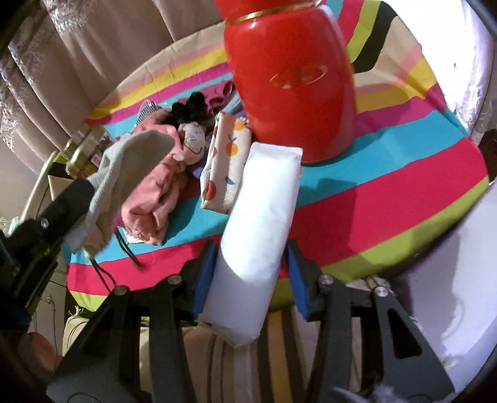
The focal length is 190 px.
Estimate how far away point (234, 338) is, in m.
0.083
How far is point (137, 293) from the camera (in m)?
0.065
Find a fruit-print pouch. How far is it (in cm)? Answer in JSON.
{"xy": [224, 161], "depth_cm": 20.7}
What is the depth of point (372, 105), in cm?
22.7
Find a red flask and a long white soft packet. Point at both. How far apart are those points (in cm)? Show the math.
Red flask: at (292, 77), depth ≈ 13.3 cm
Long white soft packet: at (258, 232), depth ≈ 10.3 cm
Difference in the image plane ≈ 12.0 cm
Depth difference = 13.3 − 10.3 = 3.0 cm
Straight-line distance = √(difference in the image plane² + depth difference²) = √(12.0² + 3.0²) = 12.4 cm
